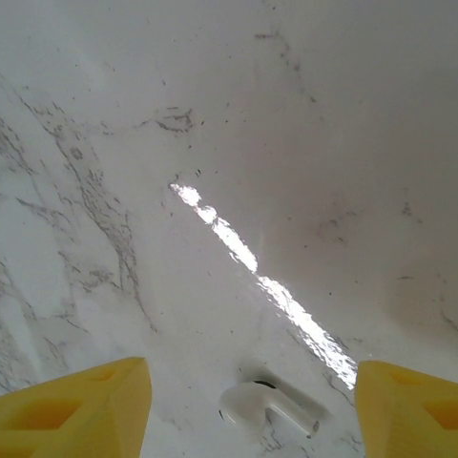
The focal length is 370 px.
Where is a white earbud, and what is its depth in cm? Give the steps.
Pixel: (265, 407)
Endpoints: (222, 394), (316, 428)
Span in pixels = sqrt((316 - 222)^2 + (428 - 394)^2) = 100 px
Actual span: about 3.3 cm
Distance from the camera = focal length * actual span / span in pixels = 370 * 3.3 / 100 = 12.2 cm
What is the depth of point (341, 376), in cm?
11.7
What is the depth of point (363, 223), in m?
0.10
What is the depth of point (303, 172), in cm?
10.4
